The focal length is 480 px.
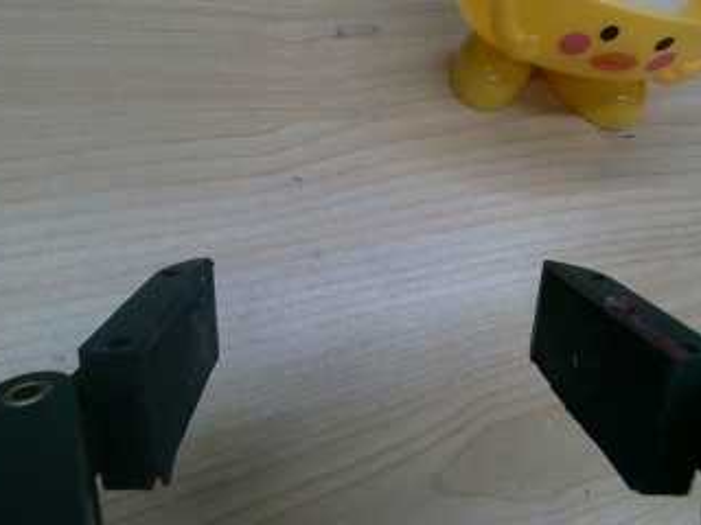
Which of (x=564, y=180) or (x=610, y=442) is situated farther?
(x=564, y=180)

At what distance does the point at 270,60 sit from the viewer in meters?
0.194

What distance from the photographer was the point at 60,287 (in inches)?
5.11

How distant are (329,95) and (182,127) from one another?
0.060m

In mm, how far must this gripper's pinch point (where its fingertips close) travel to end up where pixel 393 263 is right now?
46

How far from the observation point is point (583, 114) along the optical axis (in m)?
0.218

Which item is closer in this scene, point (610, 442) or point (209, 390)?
point (610, 442)

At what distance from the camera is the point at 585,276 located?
0.301 feet

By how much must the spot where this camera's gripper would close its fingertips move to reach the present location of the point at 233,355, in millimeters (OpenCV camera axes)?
(-37, 18, 18)

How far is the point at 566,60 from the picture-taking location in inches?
6.98

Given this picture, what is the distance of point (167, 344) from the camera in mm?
73

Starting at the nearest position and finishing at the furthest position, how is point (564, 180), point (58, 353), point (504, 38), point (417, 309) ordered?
point (58, 353), point (417, 309), point (504, 38), point (564, 180)

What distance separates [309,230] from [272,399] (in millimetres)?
56

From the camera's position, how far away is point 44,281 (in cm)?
13.0

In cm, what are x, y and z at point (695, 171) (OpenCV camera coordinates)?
(15.3, -4.0, 21.7)

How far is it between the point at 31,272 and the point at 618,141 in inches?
9.21

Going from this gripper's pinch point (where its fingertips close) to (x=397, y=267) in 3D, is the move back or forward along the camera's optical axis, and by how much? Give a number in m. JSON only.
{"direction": "forward", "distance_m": 0.044}

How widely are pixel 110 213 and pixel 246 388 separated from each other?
0.070 meters

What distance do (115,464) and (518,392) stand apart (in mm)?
115

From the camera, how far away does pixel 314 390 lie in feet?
0.432

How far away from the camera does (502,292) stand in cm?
16.2

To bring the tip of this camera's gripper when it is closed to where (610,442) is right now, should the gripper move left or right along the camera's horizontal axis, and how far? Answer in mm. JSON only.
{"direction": "right", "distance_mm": 38}

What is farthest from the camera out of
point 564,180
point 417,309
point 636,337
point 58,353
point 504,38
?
point 564,180

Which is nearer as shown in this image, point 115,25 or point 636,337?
point 636,337

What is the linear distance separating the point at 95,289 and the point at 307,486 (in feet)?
0.262

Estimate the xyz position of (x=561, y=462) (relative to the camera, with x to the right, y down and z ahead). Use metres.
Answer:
(0.060, 0.057, 0.137)

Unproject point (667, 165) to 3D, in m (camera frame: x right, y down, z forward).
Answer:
(0.140, -0.043, 0.215)
